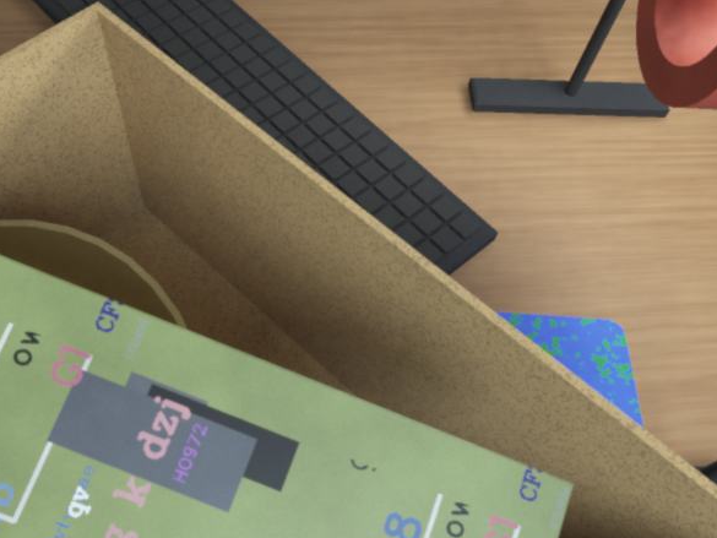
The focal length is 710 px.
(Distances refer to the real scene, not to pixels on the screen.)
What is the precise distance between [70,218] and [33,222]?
141 mm

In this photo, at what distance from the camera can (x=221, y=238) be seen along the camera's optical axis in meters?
0.43

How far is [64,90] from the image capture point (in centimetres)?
37.1

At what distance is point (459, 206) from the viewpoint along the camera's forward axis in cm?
51.4

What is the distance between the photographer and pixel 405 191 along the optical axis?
51.6 cm

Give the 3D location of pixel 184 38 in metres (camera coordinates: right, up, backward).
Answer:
(-0.141, 0.186, -0.569)

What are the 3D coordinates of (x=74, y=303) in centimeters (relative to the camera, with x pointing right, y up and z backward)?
(-9.1, -1.1, -22.0)

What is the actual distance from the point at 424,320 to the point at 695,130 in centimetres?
39.6

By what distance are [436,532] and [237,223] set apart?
0.23 metres

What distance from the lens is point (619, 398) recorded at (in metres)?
0.47

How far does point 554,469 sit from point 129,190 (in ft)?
1.04

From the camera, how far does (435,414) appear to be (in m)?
0.38

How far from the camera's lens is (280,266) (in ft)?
1.30

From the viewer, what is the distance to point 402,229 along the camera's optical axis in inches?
19.46

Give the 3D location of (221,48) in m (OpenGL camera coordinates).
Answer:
(-0.111, 0.179, -0.572)

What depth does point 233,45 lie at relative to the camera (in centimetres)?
57.1
